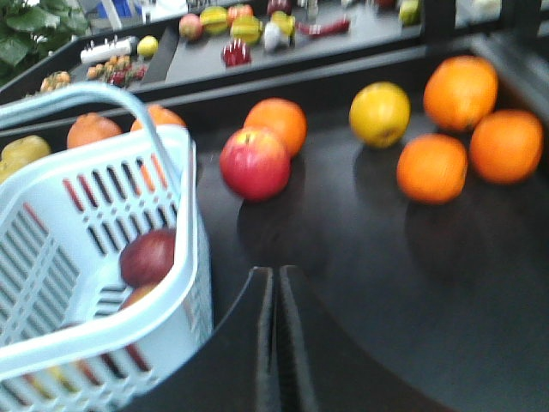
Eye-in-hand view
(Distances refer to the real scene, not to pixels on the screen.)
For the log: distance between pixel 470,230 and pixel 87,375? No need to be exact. ~38cm
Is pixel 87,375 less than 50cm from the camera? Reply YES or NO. YES
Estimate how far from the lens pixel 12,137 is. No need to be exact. ~85cm
